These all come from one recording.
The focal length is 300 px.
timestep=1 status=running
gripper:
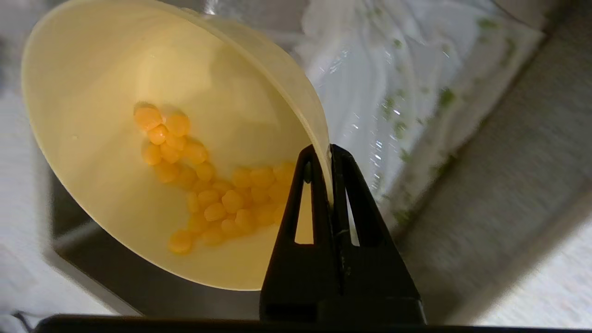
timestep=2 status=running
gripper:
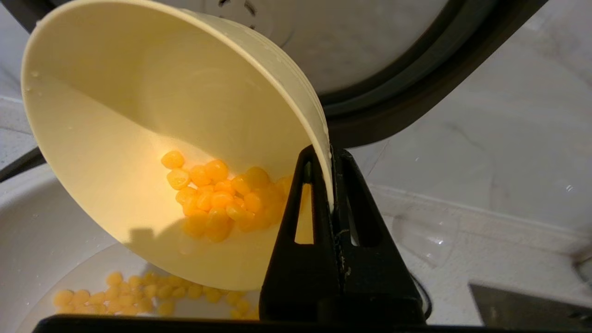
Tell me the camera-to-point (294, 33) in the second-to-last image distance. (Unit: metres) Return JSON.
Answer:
{"result_m": 0.361}
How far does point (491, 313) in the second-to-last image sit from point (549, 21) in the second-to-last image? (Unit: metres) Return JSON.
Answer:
{"result_m": 0.275}
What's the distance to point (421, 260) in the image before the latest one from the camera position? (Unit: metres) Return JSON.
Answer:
{"result_m": 0.402}
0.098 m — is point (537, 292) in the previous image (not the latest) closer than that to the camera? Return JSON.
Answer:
{"result": false}
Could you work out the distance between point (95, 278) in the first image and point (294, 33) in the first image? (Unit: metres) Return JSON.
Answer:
{"result_m": 0.387}
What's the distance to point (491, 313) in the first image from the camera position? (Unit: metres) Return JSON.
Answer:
{"result_m": 0.183}
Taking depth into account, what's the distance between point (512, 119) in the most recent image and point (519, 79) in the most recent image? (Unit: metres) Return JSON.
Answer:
{"result_m": 0.051}
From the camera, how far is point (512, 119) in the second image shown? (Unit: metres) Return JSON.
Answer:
{"result_m": 0.358}
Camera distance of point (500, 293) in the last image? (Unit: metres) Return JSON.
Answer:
{"result_m": 0.413}
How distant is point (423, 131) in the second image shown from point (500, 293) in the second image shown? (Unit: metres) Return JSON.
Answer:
{"result_m": 0.255}
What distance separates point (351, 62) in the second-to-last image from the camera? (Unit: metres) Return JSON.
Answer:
{"result_m": 0.350}
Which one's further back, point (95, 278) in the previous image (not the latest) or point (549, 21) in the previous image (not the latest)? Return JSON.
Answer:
{"result": "point (95, 278) in the previous image (not the latest)"}
